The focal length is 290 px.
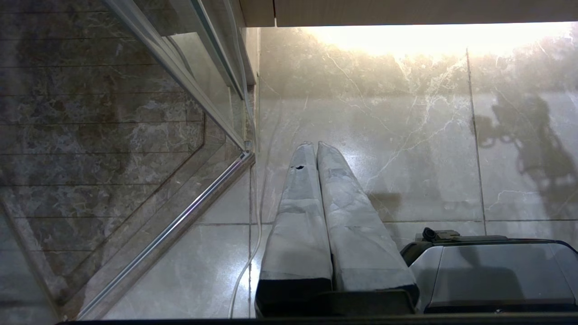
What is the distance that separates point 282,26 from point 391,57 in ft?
1.186

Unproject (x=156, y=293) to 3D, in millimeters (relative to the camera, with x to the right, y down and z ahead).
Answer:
(-310, 296, 695)

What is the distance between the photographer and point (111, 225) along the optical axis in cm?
69.9

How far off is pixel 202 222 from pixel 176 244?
0.080 metres

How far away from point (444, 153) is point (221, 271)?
0.623 metres

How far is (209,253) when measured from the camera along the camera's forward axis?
70.7 centimetres

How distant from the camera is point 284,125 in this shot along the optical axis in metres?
0.756

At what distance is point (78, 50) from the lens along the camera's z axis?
769 mm

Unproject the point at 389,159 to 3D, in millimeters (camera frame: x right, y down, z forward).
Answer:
(256, -22, 740)

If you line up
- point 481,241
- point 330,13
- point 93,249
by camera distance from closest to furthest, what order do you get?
point 481,241
point 330,13
point 93,249

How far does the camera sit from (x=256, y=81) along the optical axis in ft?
2.423

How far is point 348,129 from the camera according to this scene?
752mm

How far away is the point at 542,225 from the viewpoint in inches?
28.02

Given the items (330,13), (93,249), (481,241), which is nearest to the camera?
(481,241)

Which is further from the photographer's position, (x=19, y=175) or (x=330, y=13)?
(x=19, y=175)

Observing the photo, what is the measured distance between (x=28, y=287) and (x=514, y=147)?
3.995ft

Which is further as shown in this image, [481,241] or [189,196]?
[189,196]

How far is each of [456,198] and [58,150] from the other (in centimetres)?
99.2

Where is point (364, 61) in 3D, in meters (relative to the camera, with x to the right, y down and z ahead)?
(0.201, -0.284, 0.777)

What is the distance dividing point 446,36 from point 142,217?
906mm

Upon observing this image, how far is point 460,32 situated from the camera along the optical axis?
2.574 feet

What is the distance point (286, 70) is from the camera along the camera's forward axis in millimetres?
776
